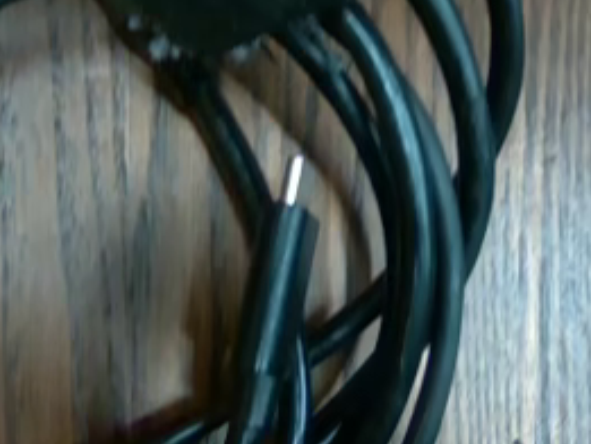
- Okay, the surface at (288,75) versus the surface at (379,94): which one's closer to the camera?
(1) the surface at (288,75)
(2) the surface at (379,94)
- (2)
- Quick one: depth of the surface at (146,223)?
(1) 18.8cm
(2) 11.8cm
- (2)
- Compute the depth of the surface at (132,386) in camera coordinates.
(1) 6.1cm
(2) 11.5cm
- (2)
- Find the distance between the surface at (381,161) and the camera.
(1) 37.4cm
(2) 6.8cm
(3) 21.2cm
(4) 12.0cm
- (4)
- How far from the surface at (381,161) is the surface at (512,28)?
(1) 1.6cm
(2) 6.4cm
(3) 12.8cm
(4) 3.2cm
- (4)
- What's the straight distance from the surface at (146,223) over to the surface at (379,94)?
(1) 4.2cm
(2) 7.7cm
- (1)
